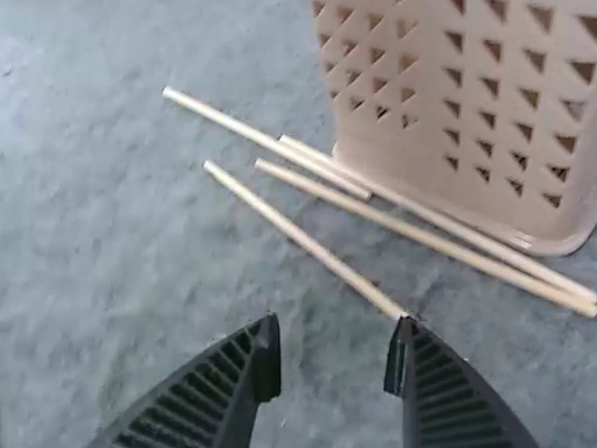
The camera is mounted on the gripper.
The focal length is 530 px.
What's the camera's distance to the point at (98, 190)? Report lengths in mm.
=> About 336 mm from the camera.
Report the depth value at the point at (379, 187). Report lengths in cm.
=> Roughly 28.9 cm.
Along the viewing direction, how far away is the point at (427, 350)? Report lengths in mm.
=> Maybe 113 mm.
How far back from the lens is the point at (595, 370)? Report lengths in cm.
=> Estimated at 20.1 cm.
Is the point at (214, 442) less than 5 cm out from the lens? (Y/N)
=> N
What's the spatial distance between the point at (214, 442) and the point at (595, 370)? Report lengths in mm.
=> That's roughly 171 mm.
